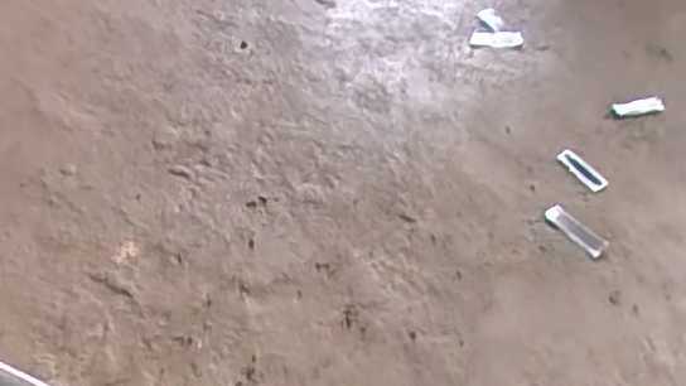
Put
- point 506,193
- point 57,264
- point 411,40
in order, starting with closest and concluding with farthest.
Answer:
point 57,264 < point 506,193 < point 411,40

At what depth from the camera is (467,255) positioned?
0.575 meters

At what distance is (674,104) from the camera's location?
684mm

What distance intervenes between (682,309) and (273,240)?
0.326 meters

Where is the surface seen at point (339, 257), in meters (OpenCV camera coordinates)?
(-0.003, 0.052, 0.564)

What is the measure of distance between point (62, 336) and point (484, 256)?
1.079 ft

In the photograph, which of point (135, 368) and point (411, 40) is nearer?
point (135, 368)

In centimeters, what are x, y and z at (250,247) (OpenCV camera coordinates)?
(-7.5, 4.4, 57.0)

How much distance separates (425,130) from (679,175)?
228 mm

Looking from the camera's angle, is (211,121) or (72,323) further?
(211,121)

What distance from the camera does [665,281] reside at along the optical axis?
22.11 inches

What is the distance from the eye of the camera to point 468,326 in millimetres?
532

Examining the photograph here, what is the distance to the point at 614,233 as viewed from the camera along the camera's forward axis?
58.7cm

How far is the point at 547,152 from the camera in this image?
2.128 feet

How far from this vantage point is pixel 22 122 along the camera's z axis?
65.4 centimetres

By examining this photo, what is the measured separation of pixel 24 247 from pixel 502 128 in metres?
0.424

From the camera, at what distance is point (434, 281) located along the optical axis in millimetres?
557

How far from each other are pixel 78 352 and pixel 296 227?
0.624ft

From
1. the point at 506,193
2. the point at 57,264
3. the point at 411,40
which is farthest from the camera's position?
the point at 411,40

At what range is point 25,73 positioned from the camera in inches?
27.89

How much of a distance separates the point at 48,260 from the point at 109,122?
0.157 meters

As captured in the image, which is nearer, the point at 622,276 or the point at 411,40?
the point at 622,276

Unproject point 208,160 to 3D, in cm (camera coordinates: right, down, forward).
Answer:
(-11.9, -2.9, 62.8)
